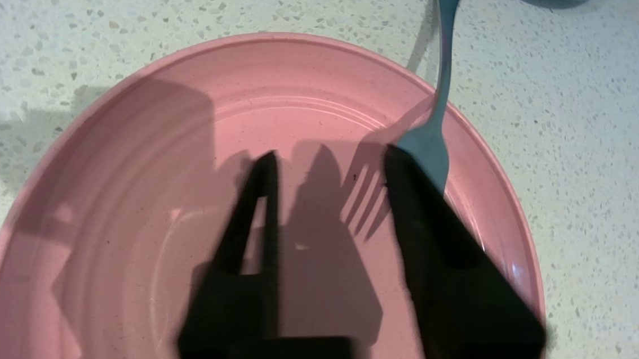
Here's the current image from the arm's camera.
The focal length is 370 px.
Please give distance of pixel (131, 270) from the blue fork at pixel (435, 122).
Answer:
Pixel (131, 270) and the blue fork at pixel (435, 122) are 137 mm apart.
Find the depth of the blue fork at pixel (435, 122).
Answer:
Along the camera's viewing axis, the blue fork at pixel (435, 122) is 166 mm out.
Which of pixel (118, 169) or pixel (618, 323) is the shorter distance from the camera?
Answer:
Checking pixel (118, 169) against pixel (618, 323), the one with less depth is pixel (118, 169).
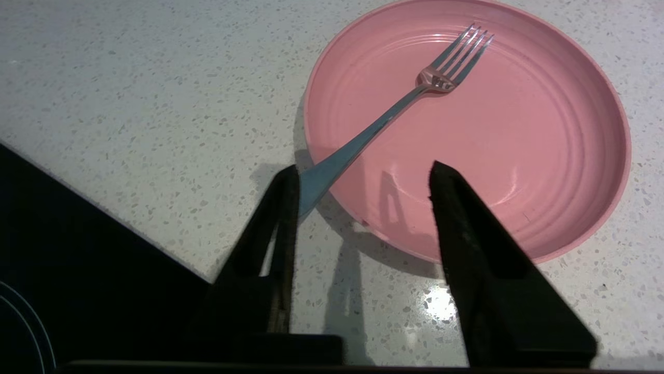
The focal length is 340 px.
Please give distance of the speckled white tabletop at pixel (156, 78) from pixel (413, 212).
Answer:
The speckled white tabletop at pixel (156, 78) and pixel (413, 212) are 210 mm apart.
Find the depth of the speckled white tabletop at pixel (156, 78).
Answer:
Along the camera's viewing axis, the speckled white tabletop at pixel (156, 78) is 250 mm out.
